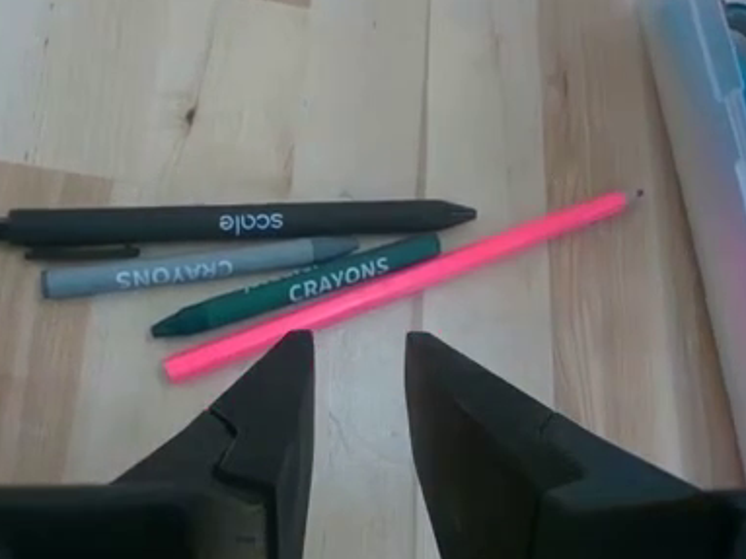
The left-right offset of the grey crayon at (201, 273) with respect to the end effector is 3.8 centimeters to the left.
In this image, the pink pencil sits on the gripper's right.
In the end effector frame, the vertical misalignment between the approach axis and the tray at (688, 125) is 2.0 centimeters up.
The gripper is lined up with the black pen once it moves 3.3 centimeters to the left and 0.1 centimeters up.
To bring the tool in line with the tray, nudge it right.
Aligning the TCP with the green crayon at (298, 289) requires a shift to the left.
